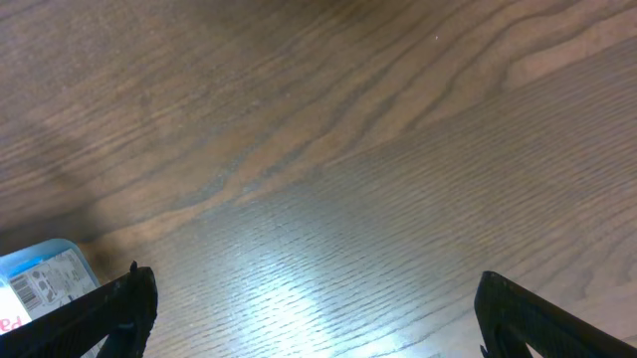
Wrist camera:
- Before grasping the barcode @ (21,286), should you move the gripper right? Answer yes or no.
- no
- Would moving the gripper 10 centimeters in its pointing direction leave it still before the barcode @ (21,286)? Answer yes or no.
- no
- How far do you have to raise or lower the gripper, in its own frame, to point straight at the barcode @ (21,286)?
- down: 7.8 centimeters
